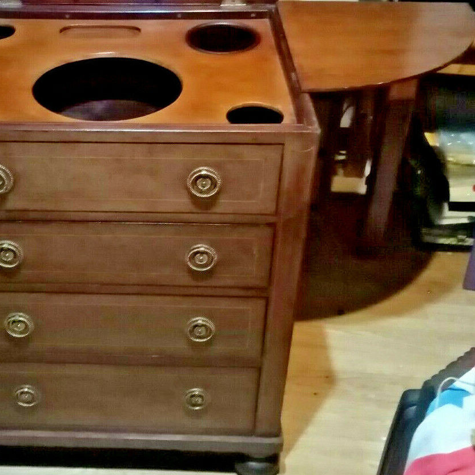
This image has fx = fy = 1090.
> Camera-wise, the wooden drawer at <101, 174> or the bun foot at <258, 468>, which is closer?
wooden drawer
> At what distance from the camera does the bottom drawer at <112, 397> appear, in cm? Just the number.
194.5
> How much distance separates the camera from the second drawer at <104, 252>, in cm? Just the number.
177.8
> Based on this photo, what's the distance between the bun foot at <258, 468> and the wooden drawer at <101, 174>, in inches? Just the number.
26.8
